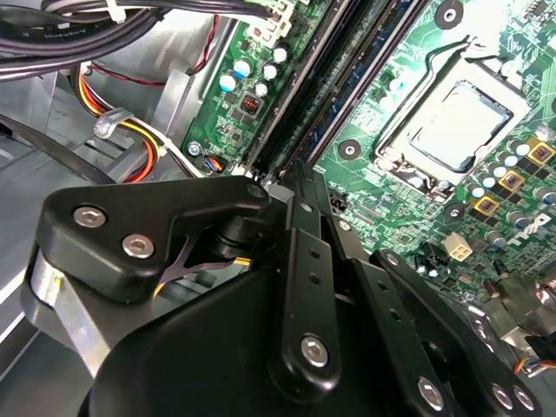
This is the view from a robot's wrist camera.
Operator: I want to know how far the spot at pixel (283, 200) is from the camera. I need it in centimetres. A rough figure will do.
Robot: About 13 centimetres
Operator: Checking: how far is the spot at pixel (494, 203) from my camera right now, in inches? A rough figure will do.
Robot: About 7 inches
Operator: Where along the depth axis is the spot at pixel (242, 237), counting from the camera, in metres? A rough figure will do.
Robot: About 0.11 metres
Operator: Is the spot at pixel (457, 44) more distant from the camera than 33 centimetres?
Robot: No
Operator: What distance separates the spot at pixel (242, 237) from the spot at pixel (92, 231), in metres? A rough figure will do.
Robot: About 0.05 metres
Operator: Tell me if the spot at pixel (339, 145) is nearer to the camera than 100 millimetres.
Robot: No
